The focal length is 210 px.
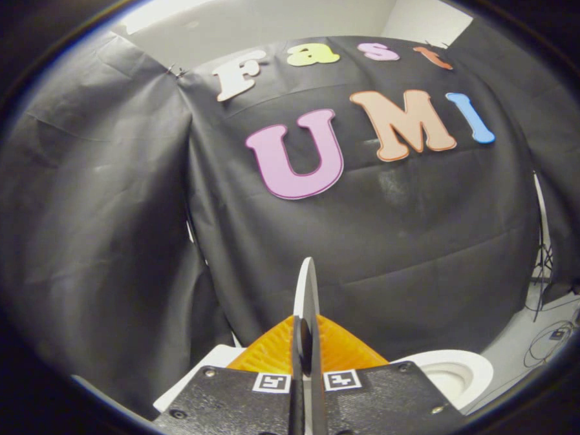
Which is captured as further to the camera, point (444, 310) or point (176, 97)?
point (176, 97)

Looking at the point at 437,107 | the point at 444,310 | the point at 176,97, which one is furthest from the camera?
the point at 176,97

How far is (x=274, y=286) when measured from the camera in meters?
0.591

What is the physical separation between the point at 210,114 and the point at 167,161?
0.359 m

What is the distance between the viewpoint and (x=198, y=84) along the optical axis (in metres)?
0.823

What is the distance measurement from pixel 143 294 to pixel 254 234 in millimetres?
389

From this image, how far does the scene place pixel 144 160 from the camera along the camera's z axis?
19.44 inches

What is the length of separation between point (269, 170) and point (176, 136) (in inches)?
16.11

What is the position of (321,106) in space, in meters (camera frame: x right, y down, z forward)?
(0.101, -0.458, 0.644)

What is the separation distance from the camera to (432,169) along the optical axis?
532mm

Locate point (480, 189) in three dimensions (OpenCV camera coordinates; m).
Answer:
(0.651, -0.122, 0.482)

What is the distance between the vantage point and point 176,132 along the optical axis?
65.4 centimetres

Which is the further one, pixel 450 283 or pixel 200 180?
pixel 200 180

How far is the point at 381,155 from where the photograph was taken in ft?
1.887

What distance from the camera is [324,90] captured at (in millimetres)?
653

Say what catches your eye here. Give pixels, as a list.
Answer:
- toilet bowl (458, 373)

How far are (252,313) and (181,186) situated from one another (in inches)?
20.86

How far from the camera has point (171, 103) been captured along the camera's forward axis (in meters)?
0.704
